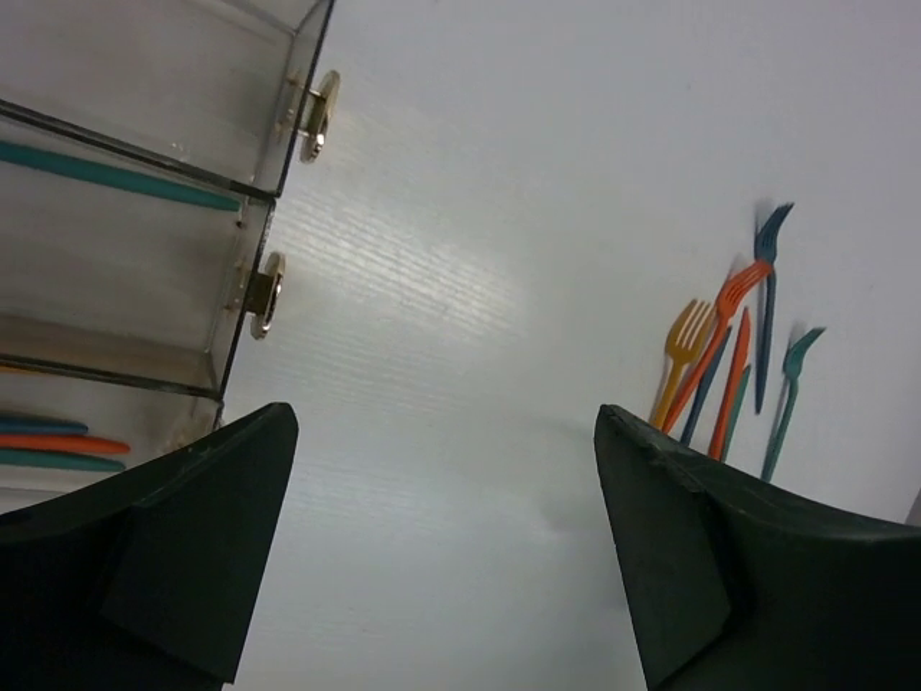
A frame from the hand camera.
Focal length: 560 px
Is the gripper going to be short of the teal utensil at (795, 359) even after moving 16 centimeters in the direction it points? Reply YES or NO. YES
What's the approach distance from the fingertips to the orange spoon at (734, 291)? 22.2 centimeters
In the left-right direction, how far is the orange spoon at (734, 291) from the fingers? 21.1 centimeters right
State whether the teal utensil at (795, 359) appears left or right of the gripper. right
